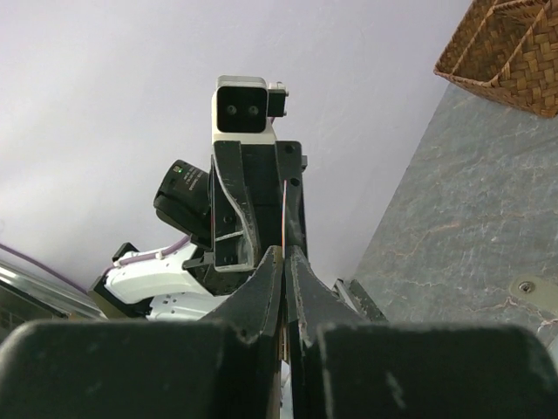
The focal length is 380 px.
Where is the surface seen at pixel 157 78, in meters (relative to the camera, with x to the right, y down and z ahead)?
(-0.256, -0.276, 0.798)

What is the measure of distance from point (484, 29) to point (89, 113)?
74.0 centimetres

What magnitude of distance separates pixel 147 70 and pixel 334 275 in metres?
0.603

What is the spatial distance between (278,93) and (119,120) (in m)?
0.604

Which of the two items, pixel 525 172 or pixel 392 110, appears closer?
pixel 525 172

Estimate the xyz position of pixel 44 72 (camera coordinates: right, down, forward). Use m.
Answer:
(-0.484, -0.281, 0.783)

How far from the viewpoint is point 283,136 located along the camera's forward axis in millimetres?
821

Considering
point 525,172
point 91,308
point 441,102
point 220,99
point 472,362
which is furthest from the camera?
point 91,308

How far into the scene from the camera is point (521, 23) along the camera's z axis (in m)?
0.471

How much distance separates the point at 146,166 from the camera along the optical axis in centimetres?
81.4

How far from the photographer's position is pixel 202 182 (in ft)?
1.221

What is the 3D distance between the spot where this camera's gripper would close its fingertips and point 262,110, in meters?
0.193

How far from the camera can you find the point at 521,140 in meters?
0.429

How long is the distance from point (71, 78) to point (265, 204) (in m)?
0.705

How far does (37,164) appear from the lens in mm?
804

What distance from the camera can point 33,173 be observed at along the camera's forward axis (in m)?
0.806

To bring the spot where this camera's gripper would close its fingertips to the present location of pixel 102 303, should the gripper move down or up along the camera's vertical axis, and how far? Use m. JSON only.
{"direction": "down", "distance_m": 0.117}

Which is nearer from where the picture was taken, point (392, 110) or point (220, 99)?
point (220, 99)

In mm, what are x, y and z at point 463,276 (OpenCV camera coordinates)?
(210, 76, 421)

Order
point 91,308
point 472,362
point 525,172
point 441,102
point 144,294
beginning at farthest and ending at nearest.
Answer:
point 91,308 → point 441,102 → point 144,294 → point 525,172 → point 472,362

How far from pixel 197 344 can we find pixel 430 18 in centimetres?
93.6

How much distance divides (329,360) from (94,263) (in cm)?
90.0

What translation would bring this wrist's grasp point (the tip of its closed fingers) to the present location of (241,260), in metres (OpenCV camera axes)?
(-0.028, 0.017, 0.107)

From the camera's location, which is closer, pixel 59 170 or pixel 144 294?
pixel 144 294

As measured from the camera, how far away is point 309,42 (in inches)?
31.56

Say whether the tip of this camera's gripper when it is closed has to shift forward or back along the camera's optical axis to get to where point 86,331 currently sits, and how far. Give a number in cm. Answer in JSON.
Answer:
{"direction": "back", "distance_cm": 11.5}

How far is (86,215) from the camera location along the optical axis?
819mm
